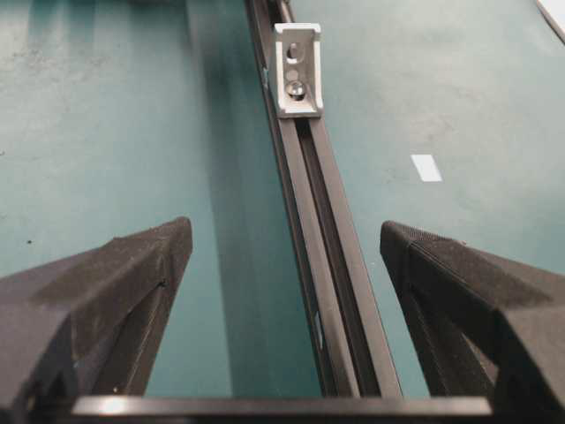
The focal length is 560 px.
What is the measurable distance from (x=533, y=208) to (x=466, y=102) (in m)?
0.077

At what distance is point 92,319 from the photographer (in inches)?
3.79

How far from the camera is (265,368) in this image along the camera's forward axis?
0.649 ft

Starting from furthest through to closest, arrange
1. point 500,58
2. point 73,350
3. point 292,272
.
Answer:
point 500,58, point 292,272, point 73,350

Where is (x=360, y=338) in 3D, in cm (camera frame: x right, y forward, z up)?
(2.6, 16.8, -3.9)

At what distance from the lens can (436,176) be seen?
27.2 centimetres

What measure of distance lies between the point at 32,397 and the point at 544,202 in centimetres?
25.1

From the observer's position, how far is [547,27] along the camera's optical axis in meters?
0.372

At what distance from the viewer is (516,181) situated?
276 millimetres

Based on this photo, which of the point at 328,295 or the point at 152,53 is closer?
the point at 328,295

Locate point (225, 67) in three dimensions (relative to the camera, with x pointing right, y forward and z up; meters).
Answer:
(-0.025, 0.301, 0.076)

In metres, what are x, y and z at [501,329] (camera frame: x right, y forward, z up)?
(0.039, 0.095, -0.020)

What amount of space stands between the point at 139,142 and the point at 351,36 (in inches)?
6.03

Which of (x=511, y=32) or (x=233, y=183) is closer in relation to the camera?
(x=233, y=183)

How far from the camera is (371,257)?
23.6 centimetres

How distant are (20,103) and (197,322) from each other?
143 millimetres

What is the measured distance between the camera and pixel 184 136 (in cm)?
26.6

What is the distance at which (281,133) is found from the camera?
0.734ft

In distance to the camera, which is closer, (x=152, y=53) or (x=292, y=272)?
(x=292, y=272)

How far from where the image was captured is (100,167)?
248 millimetres

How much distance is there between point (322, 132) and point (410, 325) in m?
0.103

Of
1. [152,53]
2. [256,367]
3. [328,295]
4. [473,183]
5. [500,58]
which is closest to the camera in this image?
[328,295]
